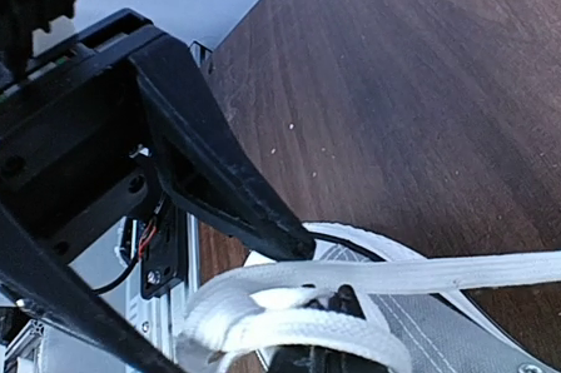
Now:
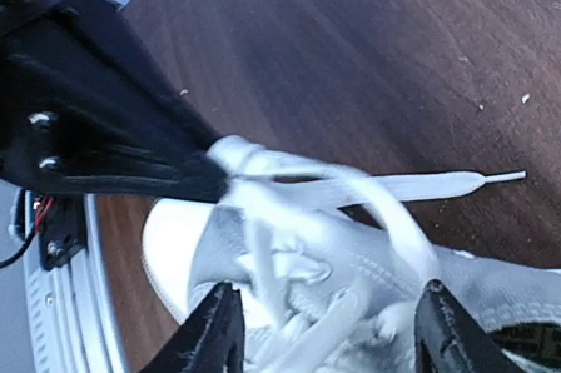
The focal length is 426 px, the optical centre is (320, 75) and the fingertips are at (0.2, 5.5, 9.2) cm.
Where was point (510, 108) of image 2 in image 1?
out of view
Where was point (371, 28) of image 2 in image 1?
[497, 62]
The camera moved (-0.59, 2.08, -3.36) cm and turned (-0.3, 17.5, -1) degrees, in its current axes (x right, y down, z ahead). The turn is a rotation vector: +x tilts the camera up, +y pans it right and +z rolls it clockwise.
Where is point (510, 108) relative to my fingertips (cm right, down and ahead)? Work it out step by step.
In image 1: out of view, so can't triangulate
Depth ≈ 18.2 cm
Right of the camera ≈ 8.7 cm
Down from the camera ≈ 1.5 cm
From the fingertips = (right, down, depth) - fingertips = (8.7, 1.5, 18.2) - (0.2, 5.5, 9.2) = (8.5, -4.0, 9.0) cm
Is that point where the fingertips would close? no
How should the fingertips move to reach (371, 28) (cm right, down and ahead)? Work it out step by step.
In image 1: (497, 62)
Lens distortion: small
Corrected for the turn = (497, 62) rotated by (0.3, -17.5, 1) degrees = (358, 63)
Shift in y = 63 - 28 = 35 px
Pixels from centre = 63 - 75 = -12 px
Depth = (focal length * move down - pixels from centre * move ahead) / shift = (426 * 2.08 - (-12) * (-3.36)) / 35 = (886.08 - 40.32) / 35 = 845.76 / 35 = 24.2 cm
Right of the camera = (x - centre x) * depth / focal length = (371 - 320) * 24.2 / 426 = 2.9 cm
Down from the camera = (y - centre y) * depth / focal length = (28 - 75) * 24.2 / 426 = -2.7 cm
From the fingertips = (right, down, depth) - fingertips = (2.9, -2.7, 24.2) - (0.2, 5.5, 9.2) = (2.7, -8.2, 15.0) cm
Is that point where the fingertips would close? no
